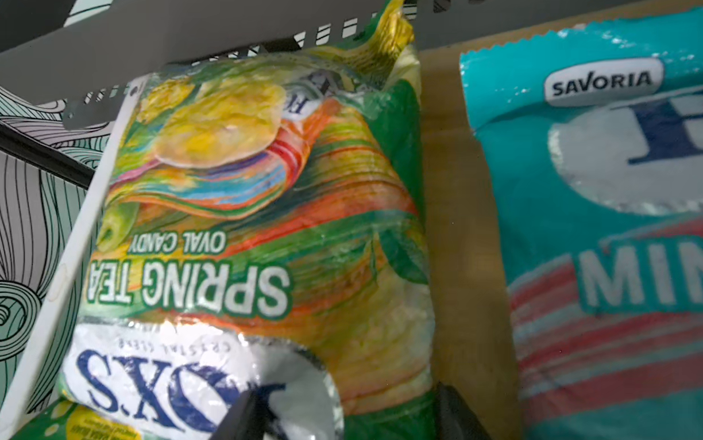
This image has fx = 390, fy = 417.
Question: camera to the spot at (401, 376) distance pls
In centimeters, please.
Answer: Roughly 8.7 cm.

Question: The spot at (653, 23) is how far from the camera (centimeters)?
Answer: 8.6 cm or so.

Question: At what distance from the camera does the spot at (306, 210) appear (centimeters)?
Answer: I'd say 9.3 cm.

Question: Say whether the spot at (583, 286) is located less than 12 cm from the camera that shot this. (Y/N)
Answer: Y.

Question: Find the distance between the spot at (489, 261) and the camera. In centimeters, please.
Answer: That's 10.8 cm.

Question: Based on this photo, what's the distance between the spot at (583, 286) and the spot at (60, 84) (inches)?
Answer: About 9.9 in.

